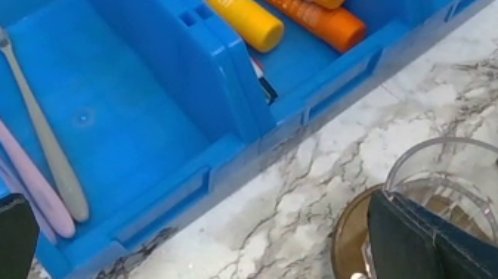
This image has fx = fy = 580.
Relative to the gripper, the blue bin at x=120, y=89 is on the left.
